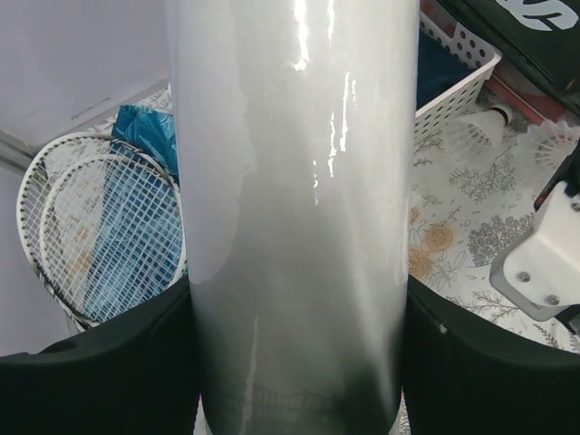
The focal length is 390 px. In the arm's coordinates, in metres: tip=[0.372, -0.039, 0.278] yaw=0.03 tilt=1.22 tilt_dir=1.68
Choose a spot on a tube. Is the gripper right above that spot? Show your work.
Tube: pixel (294, 70)
Going straight down, the gripper lands at: (303, 270)
Gap right in the image: about 0.016 m, ignoring height (the point only appears left of the landing spot because of the viewpoint)
Gap up in the image: about 0.021 m
Image right, in the arm's axes = (cos(yaw), sin(yaw)) = (cos(0.03), sin(0.03)) = (1.000, 0.030)
Image up, in the arm's axes = (-sin(yaw), cos(yaw)) = (-0.030, 1.000)
Move = gap right * image right + gap up * image up = 0.016 * (1.000, 0.030) + 0.021 * (-0.030, 1.000) = (0.015, 0.021) m
New position = tip + move = (0.372, -0.039) + (0.015, 0.021) = (0.387, -0.018) m
Distance to move = sqrt(0.015^2 + 0.021^2) = 0.026 m
Lined up (within 0.02 m)? 0.026 >= 0.02, so no
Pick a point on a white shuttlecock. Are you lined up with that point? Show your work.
White shuttlecock: pixel (548, 140)
Going straight down, the gripper lands at: (303, 270)
Gap right in the image: about 0.213 m
Gap up in the image: about 0.190 m
Image right, in the arm's axes = (cos(yaw), sin(yaw)) = (cos(0.03), sin(0.03)) = (1.000, 0.030)
Image up, in the arm's axes = (-sin(yaw), cos(yaw)) = (-0.030, 1.000)
Move = gap right * image right + gap up * image up = 0.213 * (1.000, 0.030) + 0.190 * (-0.030, 1.000) = (0.207, 0.196) m
New position = tip + move = (0.372, -0.039) + (0.207, 0.196) = (0.579, 0.157) m
Distance to move = sqrt(0.207^2 + 0.196^2) = 0.285 m
Lined up (within 0.02 m)? 0.285 >= 0.02, so no
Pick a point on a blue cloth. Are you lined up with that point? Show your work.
Blue cloth: pixel (142, 127)
Going straight down, the gripper lands at: (303, 270)
Gap right in the image: about -0.209 m
Gap up in the image: about 0.196 m
Image right, in the arm's axes = (cos(yaw), sin(yaw)) = (cos(0.03), sin(0.03)) = (1.000, 0.030)
Image up, in the arm's axes = (-sin(yaw), cos(yaw)) = (-0.030, 1.000)
Move = gap right * image right + gap up * image up = -0.209 * (1.000, 0.030) + 0.196 * (-0.030, 1.000) = (-0.215, 0.190) m
New position = tip + move = (0.372, -0.039) + (-0.215, 0.190) = (0.157, 0.151) m
Distance to move = sqrt((-0.215)^2 + 0.190^2) = 0.287 m
Lined up (within 0.02 m)? 0.287 >= 0.02, so no
